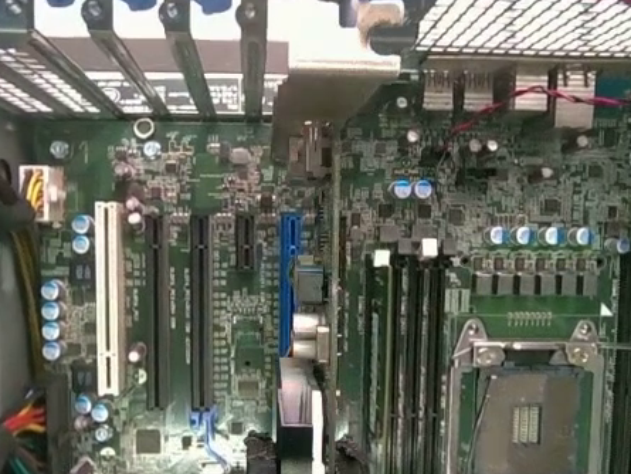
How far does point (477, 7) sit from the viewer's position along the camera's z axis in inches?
7.28

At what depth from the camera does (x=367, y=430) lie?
0.26 metres

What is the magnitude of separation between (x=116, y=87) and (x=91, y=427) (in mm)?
153

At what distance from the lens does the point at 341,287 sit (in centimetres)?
26.1

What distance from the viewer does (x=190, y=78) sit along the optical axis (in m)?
0.20

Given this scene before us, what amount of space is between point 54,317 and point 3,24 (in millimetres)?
137

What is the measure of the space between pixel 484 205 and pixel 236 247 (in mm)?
118

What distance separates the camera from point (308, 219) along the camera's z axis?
0.26m

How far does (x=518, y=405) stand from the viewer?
0.27 metres

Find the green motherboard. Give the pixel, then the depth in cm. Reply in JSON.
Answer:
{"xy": [230, 320], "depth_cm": 25.7}

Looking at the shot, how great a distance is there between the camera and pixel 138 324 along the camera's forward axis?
251 mm

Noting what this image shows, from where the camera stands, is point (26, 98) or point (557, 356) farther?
point (557, 356)

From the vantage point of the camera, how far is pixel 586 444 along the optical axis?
27.4 centimetres

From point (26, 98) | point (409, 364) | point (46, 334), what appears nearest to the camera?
point (26, 98)

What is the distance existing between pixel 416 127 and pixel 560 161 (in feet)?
0.23

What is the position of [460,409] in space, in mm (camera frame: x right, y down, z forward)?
(69, 83, 267)

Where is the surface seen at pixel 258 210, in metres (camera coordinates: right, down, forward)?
(-0.026, -0.012, 0.259)

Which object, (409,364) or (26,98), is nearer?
(26,98)
